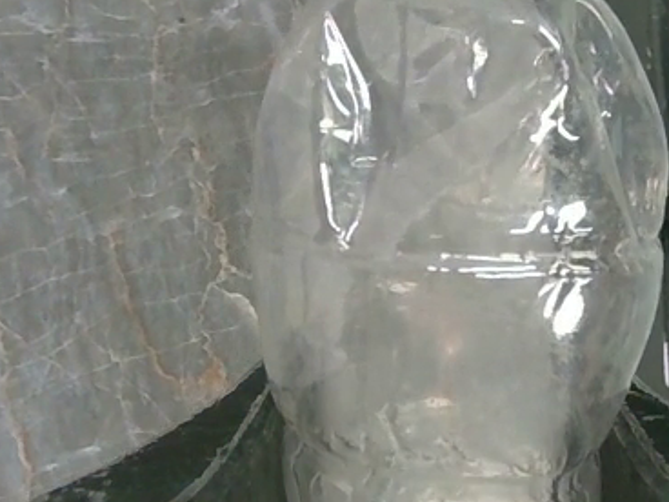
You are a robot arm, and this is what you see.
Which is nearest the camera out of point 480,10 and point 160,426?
point 480,10
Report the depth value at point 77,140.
31.6 cm
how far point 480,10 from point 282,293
3.9 cm
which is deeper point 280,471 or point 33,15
point 33,15
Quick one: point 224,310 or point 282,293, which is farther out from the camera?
point 224,310
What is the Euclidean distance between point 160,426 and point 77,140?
11.2 cm
